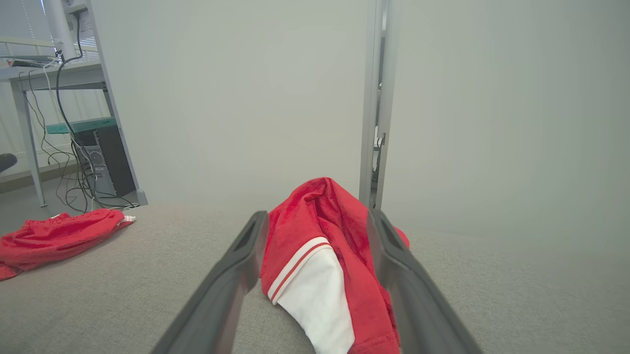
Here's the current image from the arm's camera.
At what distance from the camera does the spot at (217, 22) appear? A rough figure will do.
About 71 centimetres
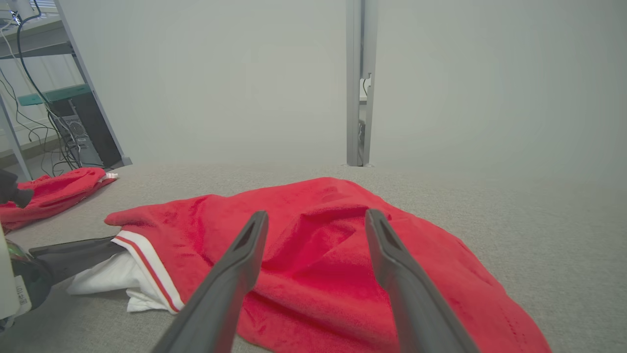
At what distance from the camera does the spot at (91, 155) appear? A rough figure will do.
About 158 centimetres
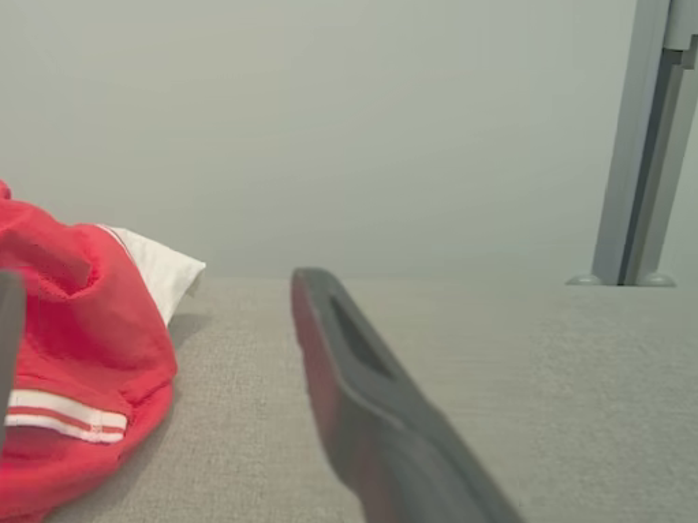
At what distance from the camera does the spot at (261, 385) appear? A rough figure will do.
About 38 centimetres
